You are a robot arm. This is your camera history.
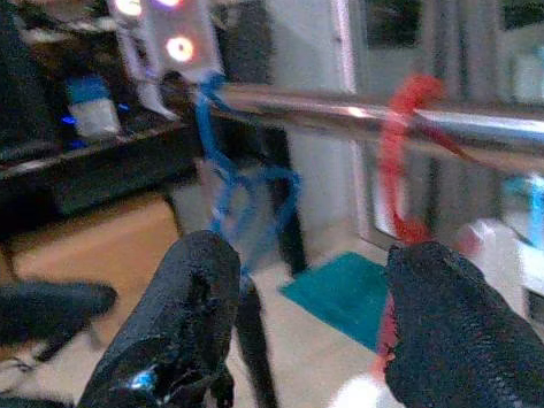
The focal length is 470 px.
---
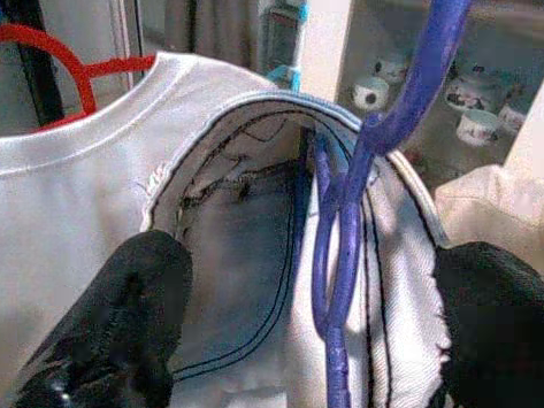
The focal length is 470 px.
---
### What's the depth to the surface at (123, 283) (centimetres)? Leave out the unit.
7.6

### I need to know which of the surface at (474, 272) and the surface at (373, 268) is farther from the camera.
surface at (373, 268)

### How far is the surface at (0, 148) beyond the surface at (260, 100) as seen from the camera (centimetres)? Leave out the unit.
8.1

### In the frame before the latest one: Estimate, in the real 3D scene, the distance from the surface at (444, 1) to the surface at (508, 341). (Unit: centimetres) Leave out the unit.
108.4

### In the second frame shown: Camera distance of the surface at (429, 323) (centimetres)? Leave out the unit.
10.5

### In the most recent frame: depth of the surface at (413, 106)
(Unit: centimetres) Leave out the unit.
7.9

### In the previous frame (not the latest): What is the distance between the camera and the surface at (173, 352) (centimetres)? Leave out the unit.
6.5

